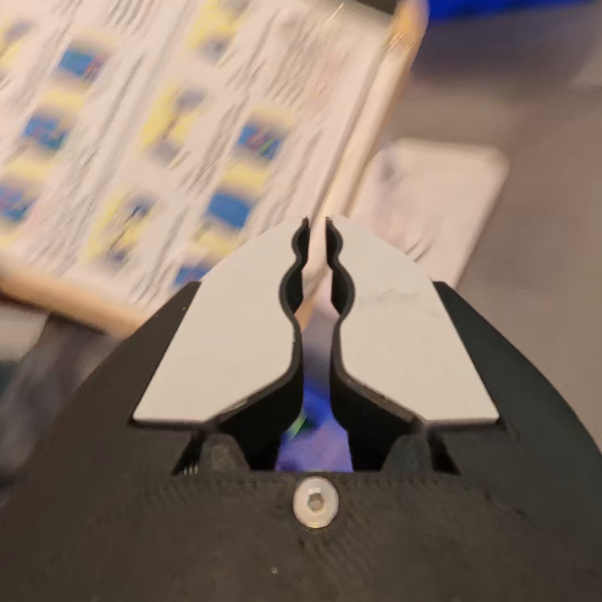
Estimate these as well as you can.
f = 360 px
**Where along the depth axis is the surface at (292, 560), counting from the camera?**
4.9 cm

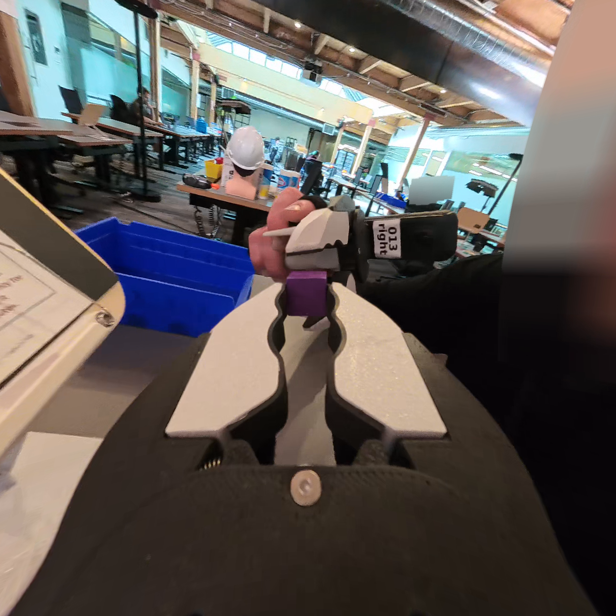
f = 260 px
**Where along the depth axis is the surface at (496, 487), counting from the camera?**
5.2 cm

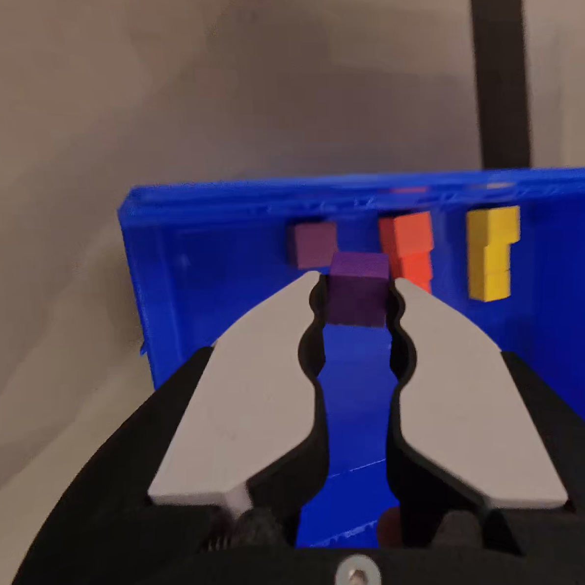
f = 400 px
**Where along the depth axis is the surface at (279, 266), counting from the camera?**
25.2 cm

